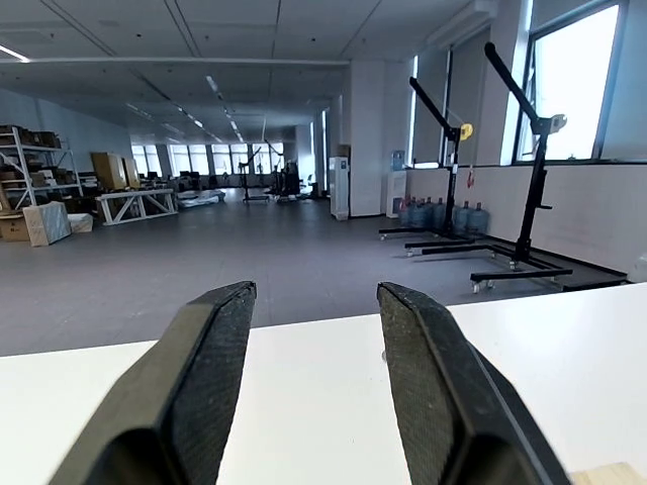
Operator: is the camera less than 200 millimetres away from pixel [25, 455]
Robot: no
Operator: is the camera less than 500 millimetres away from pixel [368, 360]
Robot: yes
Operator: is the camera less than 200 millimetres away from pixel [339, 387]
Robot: no
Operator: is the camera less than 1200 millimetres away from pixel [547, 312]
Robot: yes
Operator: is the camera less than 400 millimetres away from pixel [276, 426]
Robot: yes
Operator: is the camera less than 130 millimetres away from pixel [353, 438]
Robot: no
